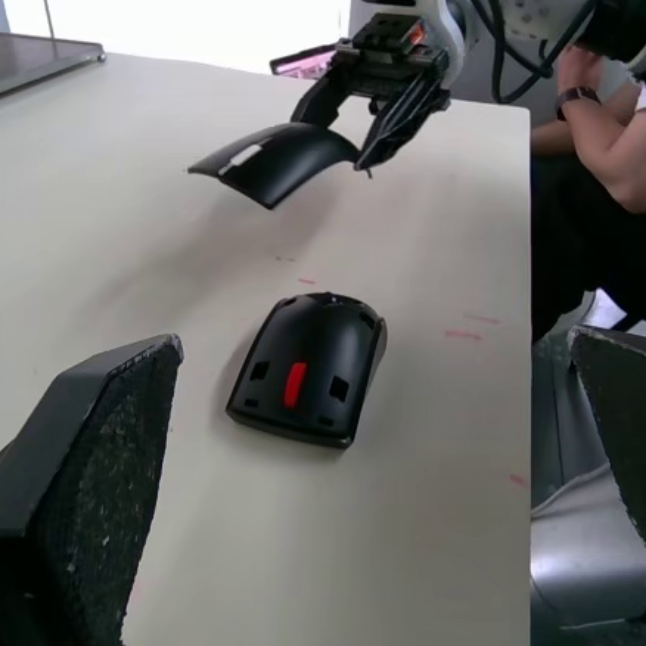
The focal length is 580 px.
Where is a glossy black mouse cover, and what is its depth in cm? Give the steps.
Position in the image: (316, 351)
Endpoints: (252, 345), (368, 385)
Apparent span = sqrt((368 - 252)^2 + (385 - 345)^2) = 123 px
Physical span: about 5.7 cm
Distance = focal length * physical span / apparent span = 580 * 5.7 / 123 = 26.9 cm
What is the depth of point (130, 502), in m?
0.08
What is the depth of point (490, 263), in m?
0.39
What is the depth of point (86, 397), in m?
0.07
